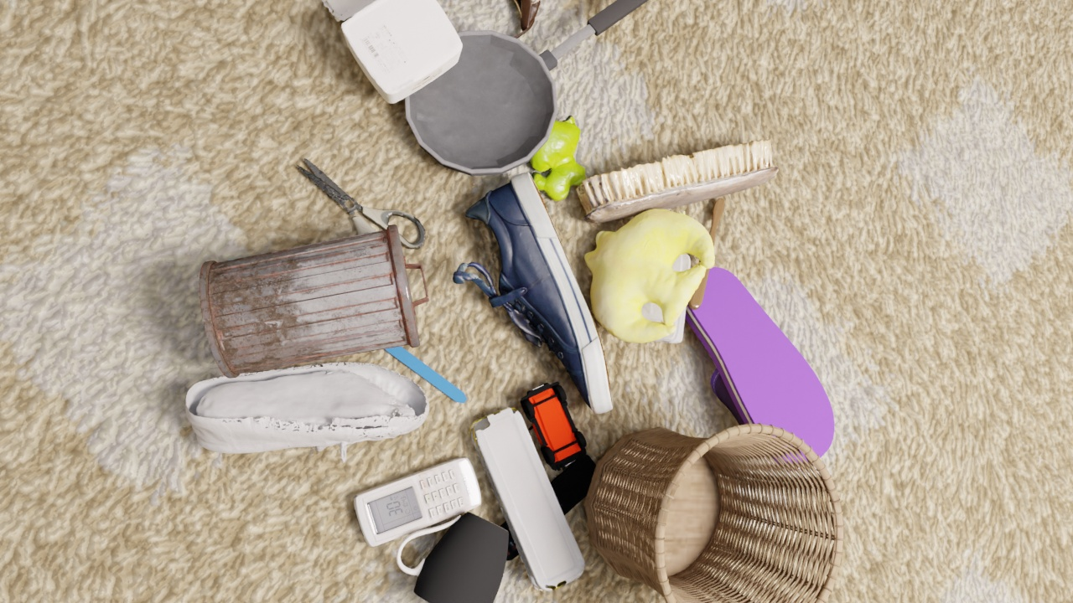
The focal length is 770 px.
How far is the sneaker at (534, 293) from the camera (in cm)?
89.5
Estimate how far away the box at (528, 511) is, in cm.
87.7
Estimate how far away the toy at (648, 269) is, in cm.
91.0
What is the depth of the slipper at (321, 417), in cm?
82.0
